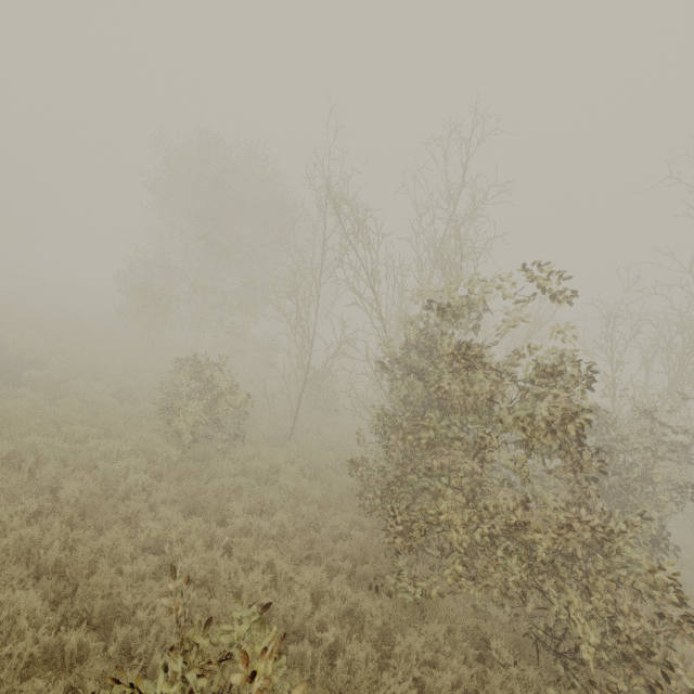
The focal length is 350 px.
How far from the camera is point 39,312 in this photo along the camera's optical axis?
2275cm

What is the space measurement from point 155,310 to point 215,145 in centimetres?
1106

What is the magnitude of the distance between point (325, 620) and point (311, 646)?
40 cm

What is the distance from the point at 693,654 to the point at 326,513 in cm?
810

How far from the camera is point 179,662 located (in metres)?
2.38

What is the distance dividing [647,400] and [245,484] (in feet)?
44.3

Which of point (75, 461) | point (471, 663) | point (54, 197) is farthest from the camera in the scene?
point (54, 197)

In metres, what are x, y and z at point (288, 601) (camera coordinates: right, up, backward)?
(-0.94, -4.11, -5.61)

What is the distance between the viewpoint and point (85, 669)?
4145 mm

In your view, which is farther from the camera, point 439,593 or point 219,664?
point 439,593

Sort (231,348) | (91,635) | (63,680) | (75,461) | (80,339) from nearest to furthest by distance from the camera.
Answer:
1. (63,680)
2. (91,635)
3. (75,461)
4. (80,339)
5. (231,348)

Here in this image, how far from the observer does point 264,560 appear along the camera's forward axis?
6543mm

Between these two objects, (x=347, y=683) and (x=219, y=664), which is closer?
(x=219, y=664)

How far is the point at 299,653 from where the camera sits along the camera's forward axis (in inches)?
200

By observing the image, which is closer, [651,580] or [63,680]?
[63,680]

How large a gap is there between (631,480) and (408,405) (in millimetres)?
5955

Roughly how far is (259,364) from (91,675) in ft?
66.3

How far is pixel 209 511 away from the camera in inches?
299

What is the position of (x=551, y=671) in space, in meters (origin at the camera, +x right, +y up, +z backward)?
(3.51, -5.58, -5.96)

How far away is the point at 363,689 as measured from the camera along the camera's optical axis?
4.41 m

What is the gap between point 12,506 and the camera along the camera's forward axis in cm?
611

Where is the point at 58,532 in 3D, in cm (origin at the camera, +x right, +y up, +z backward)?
(-477, -307, -572)
